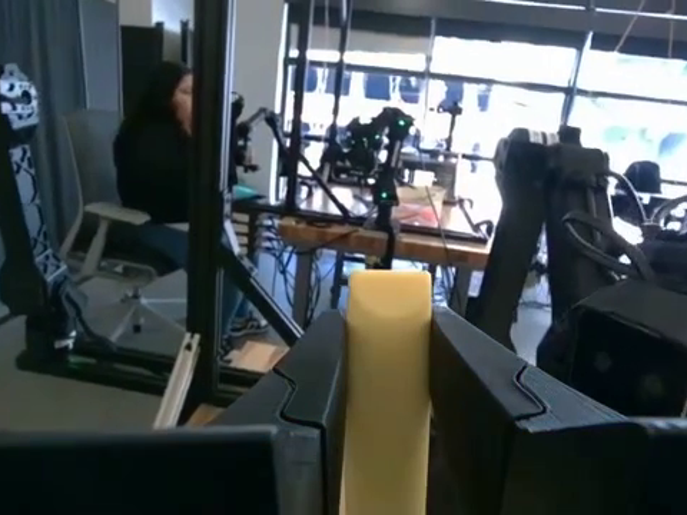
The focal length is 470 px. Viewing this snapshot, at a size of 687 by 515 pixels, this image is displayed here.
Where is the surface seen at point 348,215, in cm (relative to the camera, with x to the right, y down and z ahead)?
(1.9, -15.6, 171.9)

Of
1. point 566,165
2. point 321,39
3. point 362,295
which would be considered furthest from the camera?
point 321,39

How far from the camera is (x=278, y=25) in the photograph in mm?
3553

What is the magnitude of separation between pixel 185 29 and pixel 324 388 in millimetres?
3800

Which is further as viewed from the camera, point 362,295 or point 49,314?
point 49,314

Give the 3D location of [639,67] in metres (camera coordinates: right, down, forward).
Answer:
(2.683, -1.720, 4.146)

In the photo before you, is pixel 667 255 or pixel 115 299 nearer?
pixel 667 255

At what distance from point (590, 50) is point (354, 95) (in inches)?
85.15

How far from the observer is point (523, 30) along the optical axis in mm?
4092

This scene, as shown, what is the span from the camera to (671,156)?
436.2 centimetres

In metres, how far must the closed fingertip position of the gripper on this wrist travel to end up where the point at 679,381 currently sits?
0.117

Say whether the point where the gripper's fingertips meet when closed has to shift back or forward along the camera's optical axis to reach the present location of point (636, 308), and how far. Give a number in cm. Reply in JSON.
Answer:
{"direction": "forward", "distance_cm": 6.3}

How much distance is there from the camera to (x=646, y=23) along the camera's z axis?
4.043 meters

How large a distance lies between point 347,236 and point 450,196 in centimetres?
80.0

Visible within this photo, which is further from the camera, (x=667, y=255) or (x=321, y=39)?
(x=321, y=39)

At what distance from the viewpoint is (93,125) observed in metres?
2.004

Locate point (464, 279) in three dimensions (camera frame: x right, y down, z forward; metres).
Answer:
(0.405, 0.074, 1.556)

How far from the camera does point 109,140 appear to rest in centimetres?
200.1

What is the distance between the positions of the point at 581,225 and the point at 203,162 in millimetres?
401

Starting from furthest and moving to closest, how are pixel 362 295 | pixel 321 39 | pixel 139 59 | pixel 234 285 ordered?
pixel 321 39, pixel 139 59, pixel 234 285, pixel 362 295

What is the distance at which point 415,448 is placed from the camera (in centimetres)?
9.7

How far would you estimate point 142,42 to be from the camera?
3.172 m

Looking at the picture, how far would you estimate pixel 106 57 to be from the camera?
2900 mm

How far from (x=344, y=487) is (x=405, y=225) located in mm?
1603

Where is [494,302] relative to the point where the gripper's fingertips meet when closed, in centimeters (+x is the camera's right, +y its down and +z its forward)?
(15.7, 3.3, 41.0)

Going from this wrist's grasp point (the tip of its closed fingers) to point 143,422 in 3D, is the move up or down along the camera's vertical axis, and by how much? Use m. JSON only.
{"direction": "down", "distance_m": 0.194}

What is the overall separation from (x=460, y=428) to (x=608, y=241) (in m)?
0.304
